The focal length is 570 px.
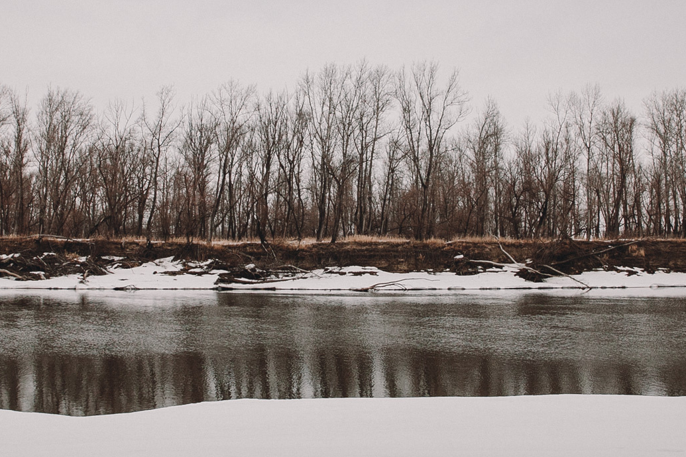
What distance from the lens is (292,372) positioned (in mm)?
11323

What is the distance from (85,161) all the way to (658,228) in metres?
48.7

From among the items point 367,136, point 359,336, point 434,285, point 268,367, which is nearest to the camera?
point 268,367

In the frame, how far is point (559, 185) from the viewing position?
5024 centimetres

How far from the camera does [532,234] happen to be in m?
47.2

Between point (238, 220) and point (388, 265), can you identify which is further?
point (238, 220)

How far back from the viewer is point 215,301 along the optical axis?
2721 centimetres

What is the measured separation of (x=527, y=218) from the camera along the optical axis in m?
48.5

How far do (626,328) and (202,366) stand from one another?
1306 centimetres

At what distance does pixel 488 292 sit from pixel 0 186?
3976 centimetres

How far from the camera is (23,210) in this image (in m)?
44.9

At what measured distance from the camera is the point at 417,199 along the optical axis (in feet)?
157

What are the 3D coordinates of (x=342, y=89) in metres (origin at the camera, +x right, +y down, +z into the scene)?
(-0.05, -11.73, 46.51)

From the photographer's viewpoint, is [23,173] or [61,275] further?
[23,173]

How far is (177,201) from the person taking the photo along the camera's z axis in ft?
157

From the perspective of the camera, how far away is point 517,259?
130 feet

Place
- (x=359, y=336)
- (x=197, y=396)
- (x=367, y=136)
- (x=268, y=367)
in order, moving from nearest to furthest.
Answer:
(x=197, y=396) < (x=268, y=367) < (x=359, y=336) < (x=367, y=136)

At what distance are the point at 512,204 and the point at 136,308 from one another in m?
33.8

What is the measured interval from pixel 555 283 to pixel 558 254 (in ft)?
12.6

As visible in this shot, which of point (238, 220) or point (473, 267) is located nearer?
point (473, 267)

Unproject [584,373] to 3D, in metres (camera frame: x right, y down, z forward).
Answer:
(4.54, 2.69, 11.28)

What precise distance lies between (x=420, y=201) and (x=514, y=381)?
3822 cm

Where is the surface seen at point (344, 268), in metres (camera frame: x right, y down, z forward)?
(0.06, 2.57, 38.54)
